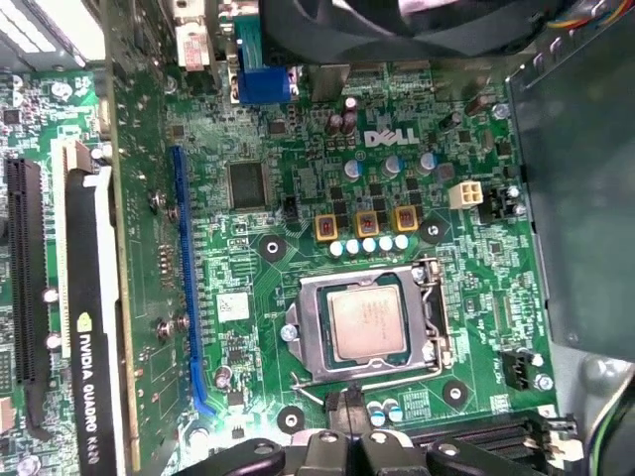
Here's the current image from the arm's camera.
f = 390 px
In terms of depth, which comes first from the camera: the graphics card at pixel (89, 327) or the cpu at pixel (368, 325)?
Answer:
graphics card
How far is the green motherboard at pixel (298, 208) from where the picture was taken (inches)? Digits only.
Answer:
7
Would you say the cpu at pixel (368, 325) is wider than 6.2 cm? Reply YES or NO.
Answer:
NO
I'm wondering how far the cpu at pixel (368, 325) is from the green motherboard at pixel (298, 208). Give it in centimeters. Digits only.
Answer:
6
